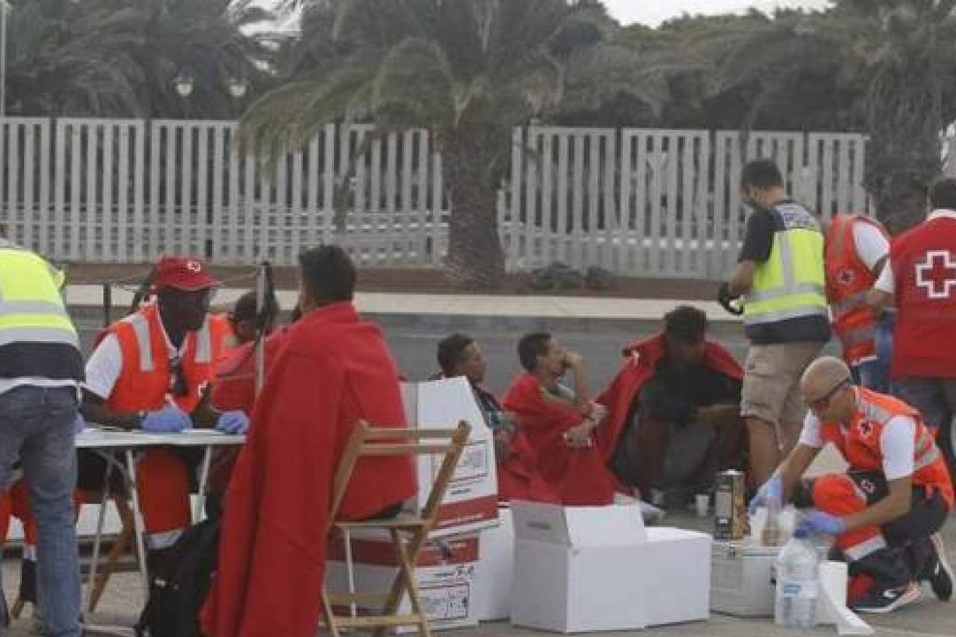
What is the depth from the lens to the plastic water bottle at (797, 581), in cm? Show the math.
Edge pixels: (797, 537), (795, 626)
Physical span parallel to the image plane ~ 33.8 cm
Span in the image = sqrt((797 - 795)**2 + (626 - 537)**2) = 89 px
Focal length ~ 2440 px
Distance = focal length * physical span / span in the image = 2440 * 33.8 / 89 = 926.7 cm
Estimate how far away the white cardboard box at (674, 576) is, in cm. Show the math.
Edge pixels: (674, 527), (674, 624)
Physical span parallel to the image plane ~ 36.9 cm
Span in the image = 624 - 527 = 97 px
Distance = focal length * physical span / span in the image = 2440 * 36.9 / 97 = 928.2 cm
